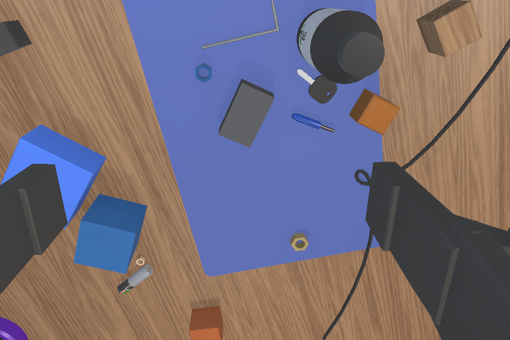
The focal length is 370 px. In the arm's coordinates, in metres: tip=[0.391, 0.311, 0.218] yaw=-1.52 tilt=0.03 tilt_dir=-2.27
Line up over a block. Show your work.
Block: at (245, 113)
Spot straight below the gripper: (229, 63)
Gap right in the image ≈ 0.016 m
Gap up in the image ≈ -0.046 m
Image right, in the arm's axes = (cos(yaw), sin(yaw)) = (cos(-1.52), sin(-1.52)) = (0.051, -0.999)
Image up, in the arm's axes = (-sin(yaw), cos(yaw)) = (0.999, 0.051)
Move = gap right × image right + gap up × image up = 0.016 × (0.051, -0.999) + (-0.046) × (0.999, 0.051) = (-0.045, -0.018) m
Target = tip + move = (0.391, 0.311) + (-0.045, -0.018) = (0.346, 0.293) m
Distance to move = √((-0.045)² + (-0.018)²) = 0.048 m
Lined up already (within 0.02 m)? 0.048 ≥ 0.02, so no
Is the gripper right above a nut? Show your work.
Nut: at (203, 78)
Spot straight below the gripper: (229, 63)
Gap right in the image ≈ -0.027 m
Gap up in the image ≈ -0.014 m
Image right, in the arm's axes = (cos(yaw), sin(yaw)) = (cos(-1.52), sin(-1.52)) = (0.051, -0.999)
Image up, in the arm's axes = (-sin(yaw), cos(yaw)) = (0.999, 0.051)
Move = gap right × image right + gap up × image up = -0.027 × (0.051, -0.999) + (-0.014) × (0.999, 0.051) = (-0.015, 0.026) m
Target = tip + move = (0.391, 0.311) + (-0.015, 0.026) = (0.376, 0.337) m
Distance to move = √((-0.015)² + 0.026²) = 0.030 m
Lined up (within 0.02 m)? 0.030 ≥ 0.02, so no
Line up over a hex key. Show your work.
Hex key: at (251, 35)
Spot straight below the gripper: (229, 63)
Gap right in the image ≈ 0.021 m
Gap up in the image ≈ 0.028 m
Image right, in the arm's axes = (cos(yaw), sin(yaw)) = (cos(-1.52), sin(-1.52)) = (0.051, -0.999)
Image up, in the arm's axes = (-sin(yaw), cos(yaw)) = (0.999, 0.051)
Move = gap right × image right + gap up × image up = 0.021 × (0.051, -0.999) + 0.028 × (0.999, 0.051) = (0.029, -0.020) m
Target = tip + move = (0.391, 0.311) + (0.029, -0.020) = (0.420, 0.291) m
Distance to move = √(0.029² + (-0.020)²) = 0.035 m
Lined up already (within 0.02 m)? 0.035 ≥ 0.02, so no
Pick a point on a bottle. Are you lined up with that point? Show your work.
Bottle: at (341, 44)
Spot straight below the gripper: (229, 63)
Gap right in the image ≈ 0.083 m
Gap up in the image ≈ 0.031 m
Image right, in the arm's axes = (cos(yaw), sin(yaw)) = (cos(-1.52), sin(-1.52)) = (0.051, -0.999)
Image up, in the arm's axes = (-sin(yaw), cos(yaw)) = (0.999, 0.051)
Move = gap right × image right + gap up × image up = 0.083 × (0.051, -0.999) + 0.031 × (0.999, 0.051) = (0.035, -0.081) m
Target = tip + move = (0.391, 0.311) + (0.035, -0.081) = (0.426, 0.230) m
Distance to move = √(0.035² + (-0.081)²) = 0.088 m
Lined up (within 0.02 m)? 0.088 ≥ 0.02, so no
